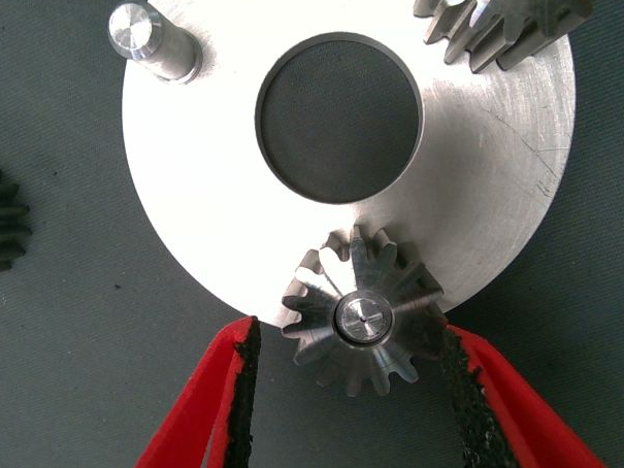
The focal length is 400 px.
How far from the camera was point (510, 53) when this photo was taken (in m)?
0.10

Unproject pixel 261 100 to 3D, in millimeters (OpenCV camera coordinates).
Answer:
(-15, -41, 123)

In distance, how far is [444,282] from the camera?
0.12 metres

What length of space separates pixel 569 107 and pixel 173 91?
116 millimetres

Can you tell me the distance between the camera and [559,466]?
0.06 meters

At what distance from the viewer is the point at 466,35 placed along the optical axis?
3.85 inches

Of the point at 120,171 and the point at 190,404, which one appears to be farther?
the point at 120,171

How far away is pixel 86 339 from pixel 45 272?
0.092 ft

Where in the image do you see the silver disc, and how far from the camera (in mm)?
(193, 194), 126 mm

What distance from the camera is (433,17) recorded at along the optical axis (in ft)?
0.36

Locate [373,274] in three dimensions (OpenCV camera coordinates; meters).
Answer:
(0.015, 0.010, 0.099)

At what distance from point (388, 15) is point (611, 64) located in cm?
6.7

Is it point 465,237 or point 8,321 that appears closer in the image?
point 465,237

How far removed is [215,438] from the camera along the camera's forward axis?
63 millimetres

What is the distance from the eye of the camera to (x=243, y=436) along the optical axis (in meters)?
0.07

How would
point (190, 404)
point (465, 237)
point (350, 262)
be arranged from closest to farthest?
point (190, 404), point (350, 262), point (465, 237)

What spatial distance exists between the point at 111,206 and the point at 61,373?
67mm

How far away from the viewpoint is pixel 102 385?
145mm
